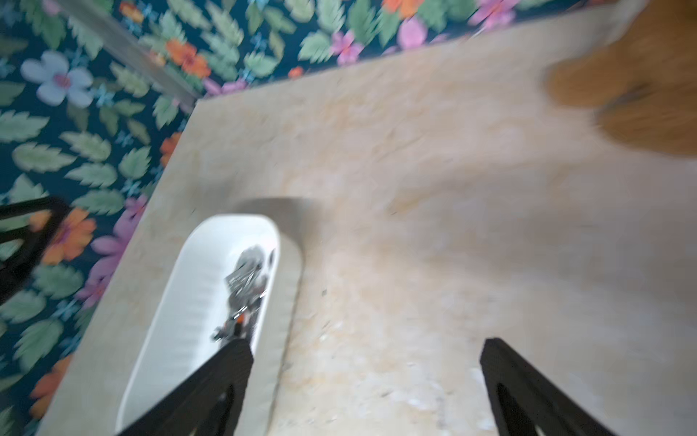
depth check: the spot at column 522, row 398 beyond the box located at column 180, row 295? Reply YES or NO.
NO
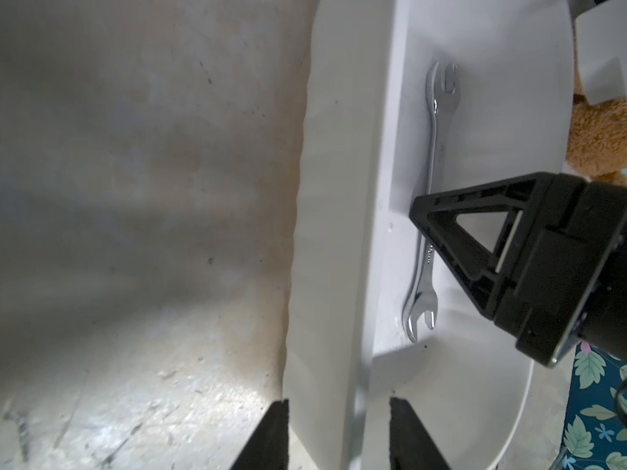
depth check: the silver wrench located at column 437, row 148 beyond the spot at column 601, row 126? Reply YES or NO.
NO
